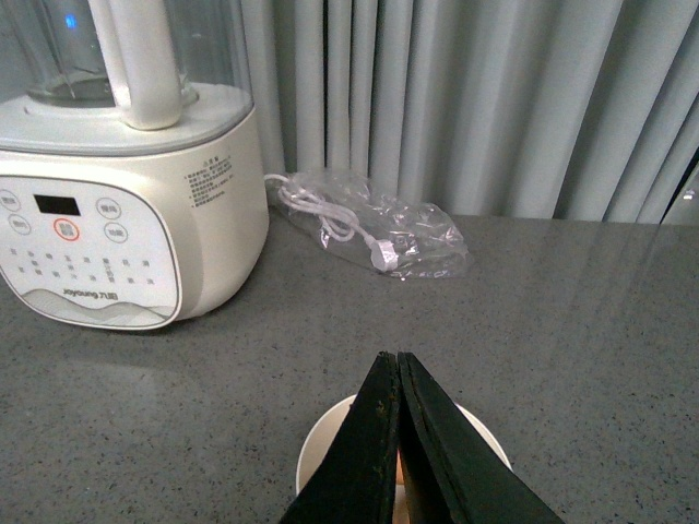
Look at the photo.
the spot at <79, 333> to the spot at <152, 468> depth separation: 10.0 centimetres
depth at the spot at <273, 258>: 49.0 centimetres
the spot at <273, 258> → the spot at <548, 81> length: 38.8 centimetres
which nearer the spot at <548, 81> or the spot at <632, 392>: The spot at <632, 392>
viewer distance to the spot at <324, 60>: 49.5 centimetres
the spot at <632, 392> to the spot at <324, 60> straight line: 44.9 centimetres
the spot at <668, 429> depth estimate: 31.7 centimetres
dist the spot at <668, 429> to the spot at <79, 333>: 48.3 centimetres
